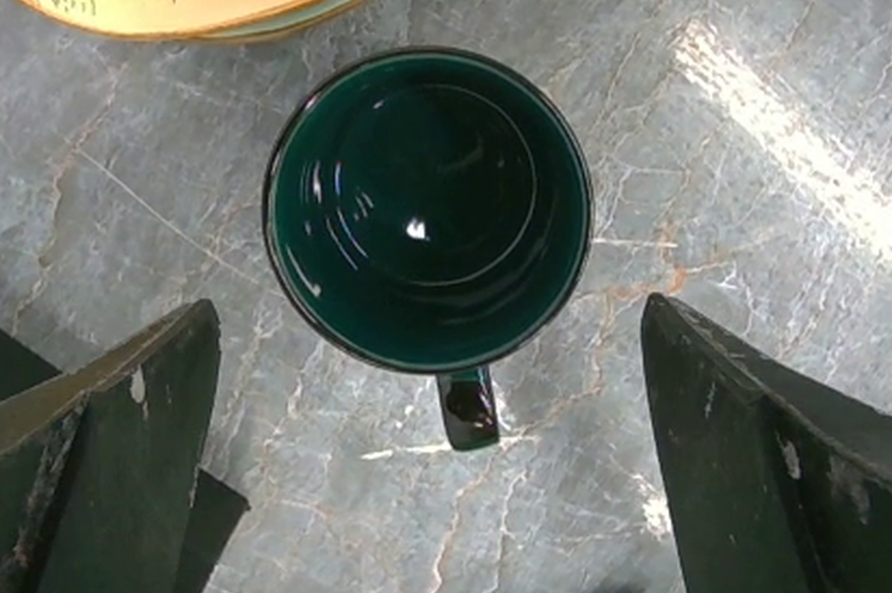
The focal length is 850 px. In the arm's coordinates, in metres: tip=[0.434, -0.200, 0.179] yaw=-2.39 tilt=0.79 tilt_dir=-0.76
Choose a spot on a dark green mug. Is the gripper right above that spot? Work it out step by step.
Dark green mug: pixel (429, 180)
Spot straight below the gripper: (461, 225)
Error right in the picture ≈ -0.011 m
Error up in the picture ≈ 0.016 m
Picture right, in the arm's axes = (cos(yaw), sin(yaw)) = (cos(-2.39), sin(-2.39)) = (-0.731, -0.683)
Picture up, in the arm's axes = (-sin(yaw), cos(yaw)) = (0.683, -0.731)
Move = error right × picture right + error up × picture up = -0.011 × (-0.731, -0.683) + 0.016 × (0.683, -0.731) = (0.019, -0.004) m
Target = tip + move = (0.434, -0.200) + (0.019, -0.004) = (0.453, -0.204) m
Length of the move = √(0.019² + (-0.004)²) = 0.019 m
Lined up (within 0.02 m)? 0.019 < 0.02, so yes
